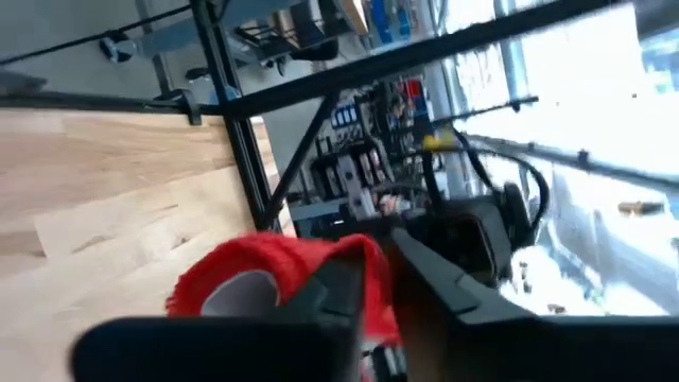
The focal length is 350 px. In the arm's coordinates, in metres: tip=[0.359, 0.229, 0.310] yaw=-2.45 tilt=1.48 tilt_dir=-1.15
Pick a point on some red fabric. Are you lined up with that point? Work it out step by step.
Red fabric: pixel (293, 266)
Going straight down, the gripper lands at: (250, 275)
Offset right in the picture ≈ -0.008 m (as if seen from straight overhead; perspective puts the point's pixel right of the landing spot)
Offset up in the picture ≈ -0.008 m (as if seen from straight overhead; perspective puts the point's pixel above the landing spot)
Picture right, in the arm's axes = (cos(yaw), sin(yaw)) = (cos(-2.45), sin(-2.45)) = (-0.770, -0.638)
Picture up, in the arm's axes = (-sin(yaw), cos(yaw)) = (0.638, -0.770)
Move = offset right × picture right + offset up × picture up = -0.008 × (-0.770, -0.638) + (-0.008) × (0.638, -0.770) = (0.001, 0.011) m
Goal = tip + move = (0.359, 0.229) + (0.001, 0.011) = (0.360, 0.240) m
Distance to move = √(0.001² + 0.011²) = 0.011 m
Lined up (within 0.02 m)? 0.011 < 0.02, so yes
